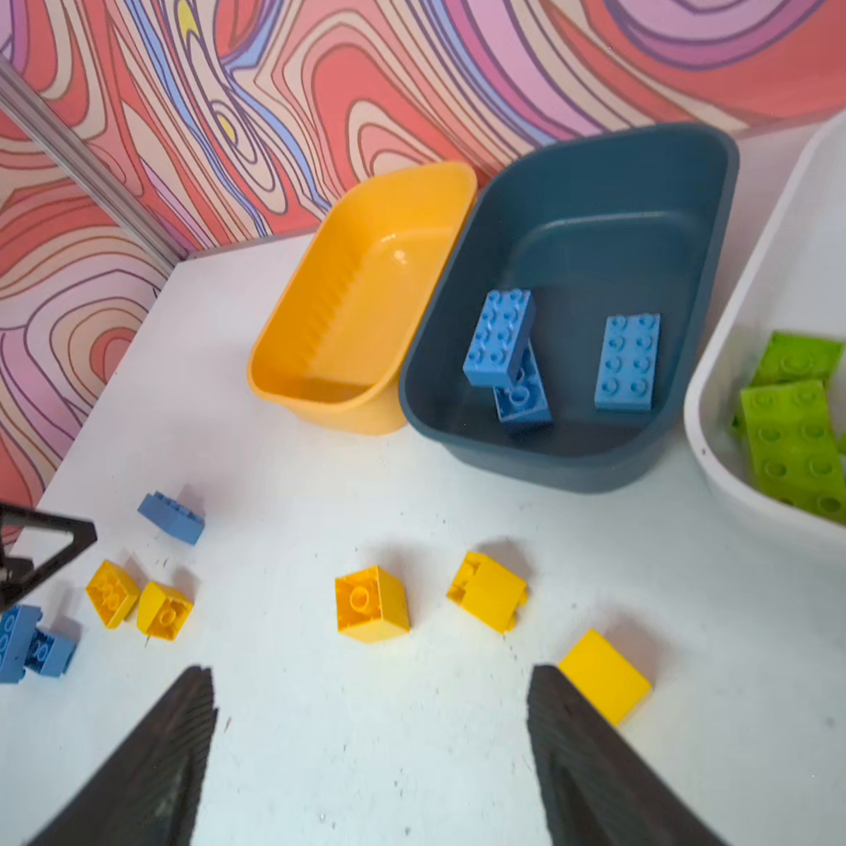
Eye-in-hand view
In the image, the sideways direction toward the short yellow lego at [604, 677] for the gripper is right.
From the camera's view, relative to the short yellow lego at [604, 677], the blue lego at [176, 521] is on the left.
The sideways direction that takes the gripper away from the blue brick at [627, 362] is left.
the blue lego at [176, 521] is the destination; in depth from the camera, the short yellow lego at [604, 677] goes farther
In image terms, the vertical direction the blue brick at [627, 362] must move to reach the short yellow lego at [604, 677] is down.
